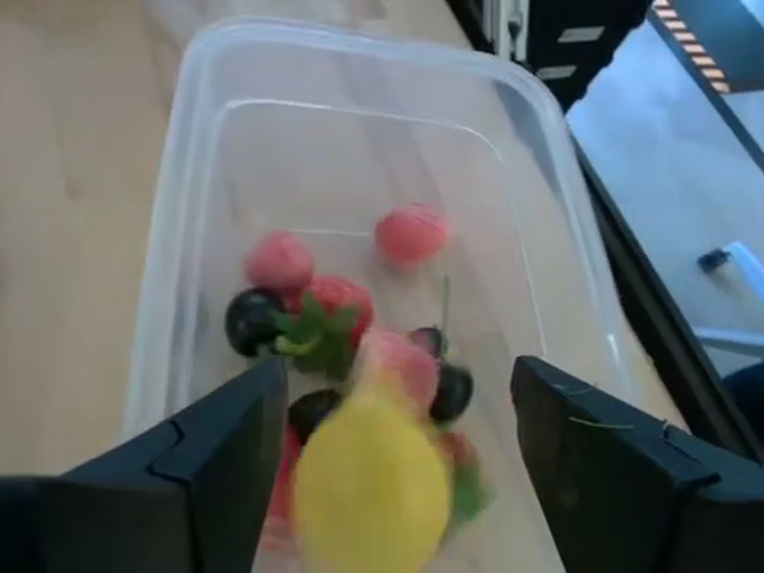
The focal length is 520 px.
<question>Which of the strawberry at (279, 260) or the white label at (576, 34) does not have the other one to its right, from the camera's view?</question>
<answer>the white label</answer>
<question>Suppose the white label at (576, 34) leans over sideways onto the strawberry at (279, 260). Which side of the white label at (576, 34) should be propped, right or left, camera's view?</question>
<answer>left</answer>
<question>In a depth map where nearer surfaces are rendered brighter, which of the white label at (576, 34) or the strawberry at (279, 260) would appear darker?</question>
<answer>the white label</answer>
